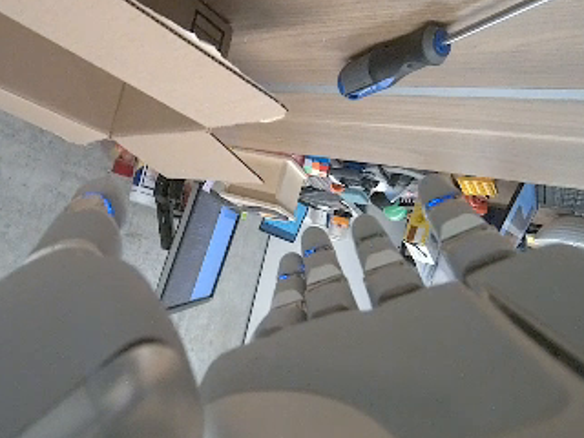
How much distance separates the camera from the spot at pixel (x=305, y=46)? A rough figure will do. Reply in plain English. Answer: Maybe 0.41 m.
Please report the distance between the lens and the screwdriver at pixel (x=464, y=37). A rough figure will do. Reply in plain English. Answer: About 0.32 m.
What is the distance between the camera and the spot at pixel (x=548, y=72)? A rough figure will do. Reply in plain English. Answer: Close to 0.37 m.
